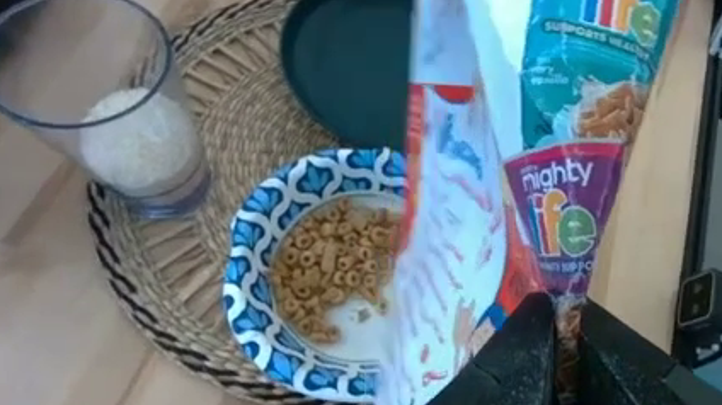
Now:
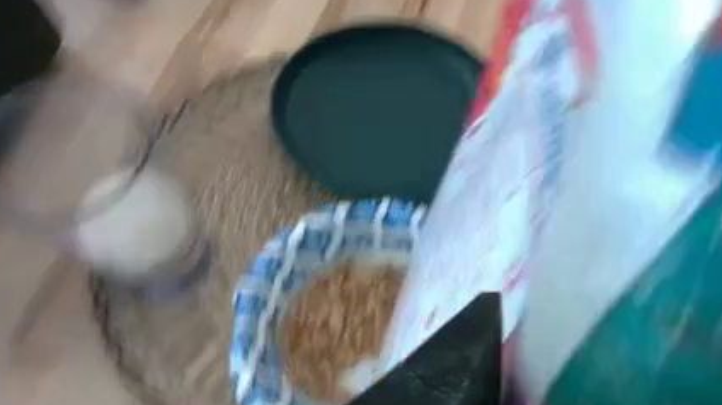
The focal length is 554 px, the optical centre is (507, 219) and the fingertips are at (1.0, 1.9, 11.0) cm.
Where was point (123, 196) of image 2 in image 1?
[139, 111]
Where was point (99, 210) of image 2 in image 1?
[115, 121]
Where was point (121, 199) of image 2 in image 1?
[137, 114]
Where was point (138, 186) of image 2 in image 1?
[152, 102]
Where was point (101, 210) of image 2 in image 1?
[117, 121]
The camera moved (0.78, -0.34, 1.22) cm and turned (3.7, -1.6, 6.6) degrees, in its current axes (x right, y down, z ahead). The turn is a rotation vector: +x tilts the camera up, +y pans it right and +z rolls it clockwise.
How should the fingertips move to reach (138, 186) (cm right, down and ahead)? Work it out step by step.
Match in image 1: (152, 102)
Lens distortion: small
Without the rotation = (152, 102) rotated by (-3.7, 1.6, -6.6) degrees = (168, 180)
Parallax in x = 168 − 138 = 30 px
Pixels from centre = 168 − 507 = -339 px
Depth = (focal length × move right − pixels from centre × move ahead) ÷ parallax = (554 × 0.78 − (-339) × 1.22) ÷ 30 = (432.12 − (-413.58)) ÷ 30 = 845.7 ÷ 30 = 28.2 cm
Right of the camera ≈ -19.0 cm
Down from the camera ≈ -1.7 cm
Offset = (right, down, depth) − fingertips = (-19.0, -1.7, 28.2) − (1.0, 1.9, 11.0) = (-20.0, -3.6, 17.2) cm
Between the fingers? no
